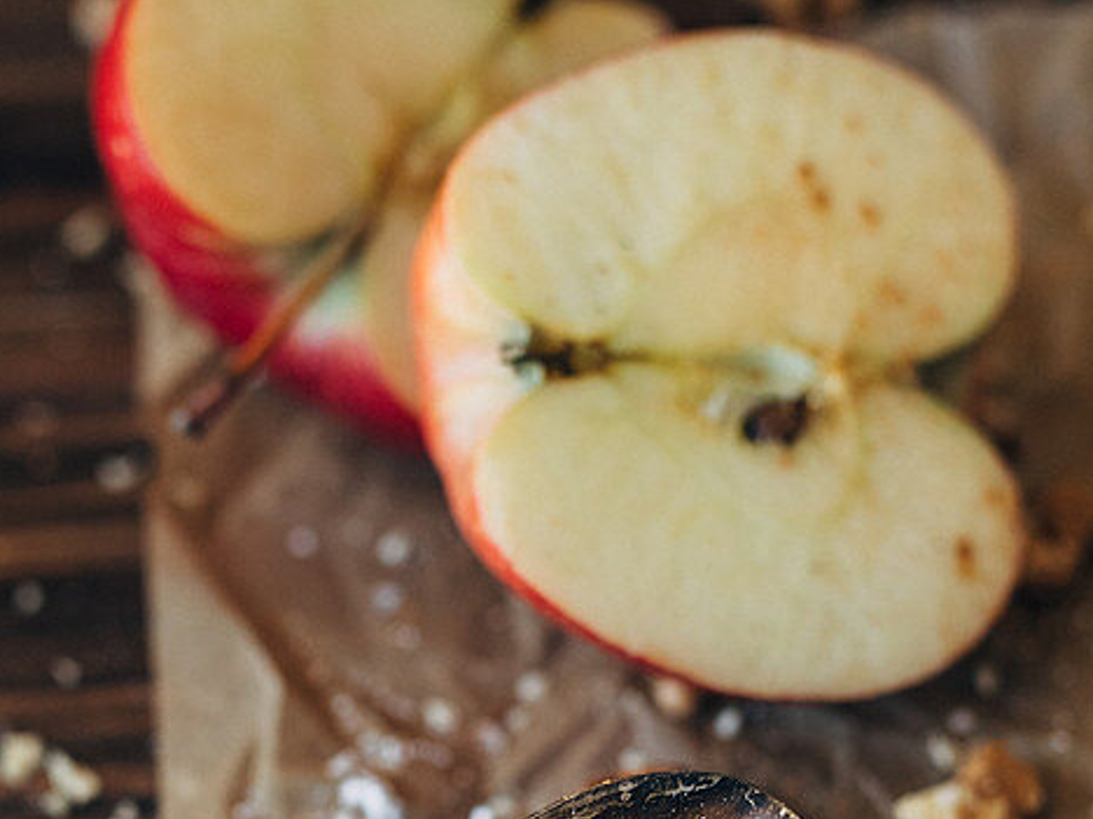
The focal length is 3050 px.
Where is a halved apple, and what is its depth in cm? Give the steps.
Pixel: (722, 362)
Opposite edges: (627, 59), (832, 696)
Apparent span = sqrt((832 - 627)^2 + (696 - 59)^2) = 669 px
Actual span: about 8.2 cm
Depth = focal length * actual span / apparent span = 3050 * 8.2 / 669 = 37.4 cm
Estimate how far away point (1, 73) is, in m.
0.465
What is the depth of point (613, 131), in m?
0.373
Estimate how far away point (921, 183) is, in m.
0.382
